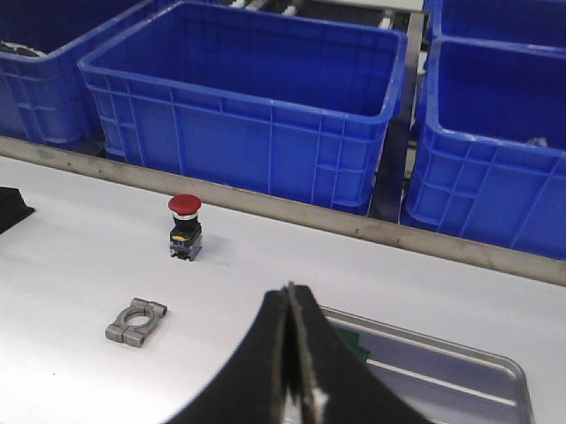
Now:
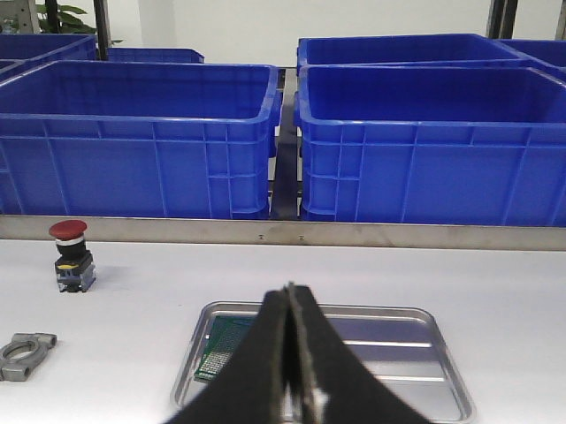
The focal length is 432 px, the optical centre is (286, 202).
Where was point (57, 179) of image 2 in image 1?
[176, 141]
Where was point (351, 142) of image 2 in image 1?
[477, 159]
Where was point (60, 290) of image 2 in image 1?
[171, 254]
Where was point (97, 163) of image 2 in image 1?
[213, 134]
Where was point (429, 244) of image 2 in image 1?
[537, 275]
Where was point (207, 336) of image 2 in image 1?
hidden
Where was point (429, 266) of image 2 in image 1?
[531, 301]
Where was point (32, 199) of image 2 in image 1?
[152, 153]
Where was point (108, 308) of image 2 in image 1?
[210, 281]
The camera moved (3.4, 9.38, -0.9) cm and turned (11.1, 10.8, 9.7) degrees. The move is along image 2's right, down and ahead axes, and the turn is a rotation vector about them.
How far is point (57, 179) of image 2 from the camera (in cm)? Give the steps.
In image 1: (176, 141)
Lens distortion: small
Without the rotation = (176, 141) rotated by (-11.1, -10.8, -9.7) degrees = (82, 252)
Parallax in y = 252 - 179 = 73 px
Pixels from centre = 252 - 202 = 50 px
Depth = (focal length * move down - pixels from centre * move ahead) / parallax = (432 * 9.38 - 50 * (-0.9)) / 73 = (4052.16 - (-45)) / 73 = 4097.16 / 73 = 56.1 cm
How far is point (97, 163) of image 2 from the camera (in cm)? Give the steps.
In image 1: (213, 134)
Lens distortion: small
Without the rotation = (213, 134) rotated by (-11.1, -10.8, -9.7) degrees = (123, 238)
Parallax in y = 238 - 163 = 75 px
Pixels from centre = 238 - 202 = 36 px
Depth = (focal length * move down - pixels from centre * move ahead) / parallax = (432 * 9.38 - 36 * (-0.9)) / 75 = (4052.16 - (-32.4)) / 75 = 4084.56 / 75 = 54.5 cm
